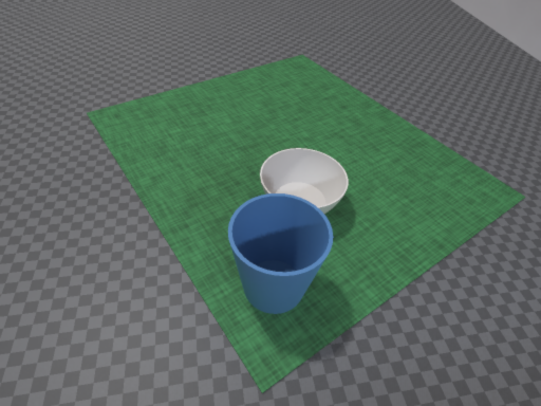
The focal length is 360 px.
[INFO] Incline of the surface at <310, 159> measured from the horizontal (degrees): 72
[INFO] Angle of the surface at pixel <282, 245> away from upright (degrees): 9
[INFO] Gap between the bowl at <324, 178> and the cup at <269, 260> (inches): 1
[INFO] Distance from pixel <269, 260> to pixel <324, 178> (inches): 5
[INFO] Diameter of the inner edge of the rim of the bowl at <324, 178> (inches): 3
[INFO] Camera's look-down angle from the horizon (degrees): 47
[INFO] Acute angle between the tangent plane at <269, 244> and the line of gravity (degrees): 9
